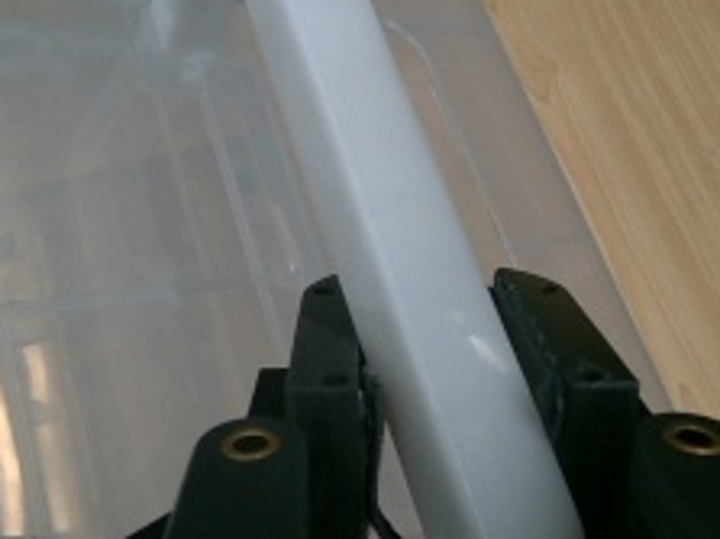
Query: If I'm looking through this camera, how far away is the white handle @ (x=382, y=214), in cm? No need to be exact.
Result: 9cm
Query: How far is point (x=563, y=443) from where the picture was taken, in cm? No need to be exact.
Result: 8cm
Query: what depth is point (x=389, y=317) at
Report lengths in cm. No need to be exact.
Result: 9cm
Query: Estimate how far from the lens point (x=686, y=437) is. Report lengths in cm. No need to be exact.
Result: 7cm
Query: ok so point (x=473, y=392) and point (x=657, y=327), which one is further away from the camera in this shot
Result: point (x=657, y=327)
Query: How far is point (x=663, y=133) from me, looking through this camera, in cm? No need to be exact.
Result: 40cm
